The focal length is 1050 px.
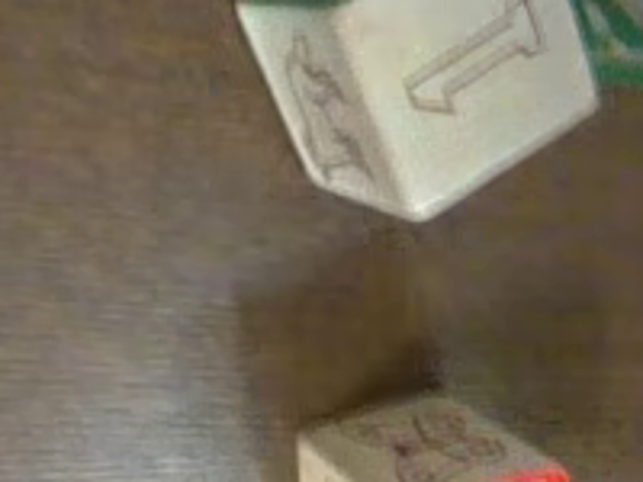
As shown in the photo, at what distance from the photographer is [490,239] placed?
7.42 inches

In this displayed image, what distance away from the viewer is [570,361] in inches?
8.03

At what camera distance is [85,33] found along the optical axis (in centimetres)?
14.7

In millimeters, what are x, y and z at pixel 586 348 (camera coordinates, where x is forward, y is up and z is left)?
(205, -20, -46)

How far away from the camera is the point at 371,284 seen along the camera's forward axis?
18.0 cm

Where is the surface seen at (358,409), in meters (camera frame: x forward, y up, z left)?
(0.185, -0.029, -0.006)

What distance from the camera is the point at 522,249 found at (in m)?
0.192

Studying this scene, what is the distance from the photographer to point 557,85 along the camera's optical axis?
14.8cm

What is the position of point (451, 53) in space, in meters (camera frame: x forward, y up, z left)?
(0.139, 0.023, -0.015)

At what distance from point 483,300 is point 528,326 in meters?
0.011

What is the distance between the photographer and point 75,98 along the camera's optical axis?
14.8cm

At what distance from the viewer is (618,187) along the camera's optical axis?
0.651 feet

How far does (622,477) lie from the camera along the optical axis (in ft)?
0.714
